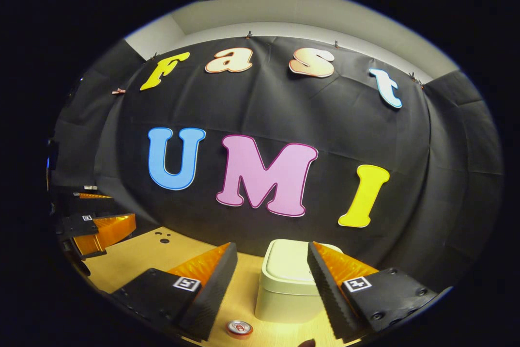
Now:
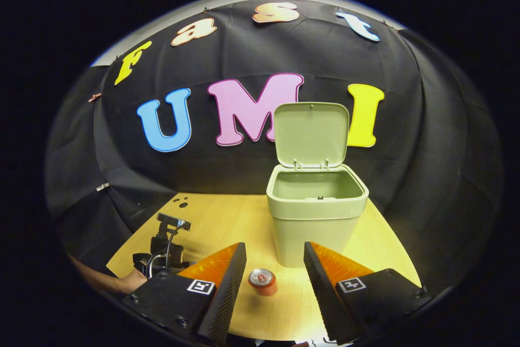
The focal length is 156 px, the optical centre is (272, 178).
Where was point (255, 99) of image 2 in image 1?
[266, 166]
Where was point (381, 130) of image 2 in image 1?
[377, 211]
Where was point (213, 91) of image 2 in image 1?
[227, 144]
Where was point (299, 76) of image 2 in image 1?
[314, 150]
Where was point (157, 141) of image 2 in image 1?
[157, 173]
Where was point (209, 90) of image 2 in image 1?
[224, 142]
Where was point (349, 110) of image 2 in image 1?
[352, 191]
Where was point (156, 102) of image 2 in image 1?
[169, 132]
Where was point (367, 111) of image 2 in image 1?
[369, 193]
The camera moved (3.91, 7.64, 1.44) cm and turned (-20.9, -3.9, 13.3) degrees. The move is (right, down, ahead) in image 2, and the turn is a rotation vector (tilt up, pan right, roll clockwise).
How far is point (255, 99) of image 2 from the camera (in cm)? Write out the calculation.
Same point in image 1: (266, 166)
Lens distortion: too large to triangulate
Depth ≈ 48.2 cm
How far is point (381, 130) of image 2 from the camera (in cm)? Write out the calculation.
Same point in image 1: (377, 211)
Lens distortion: too large to triangulate
Depth ≈ 50.5 cm
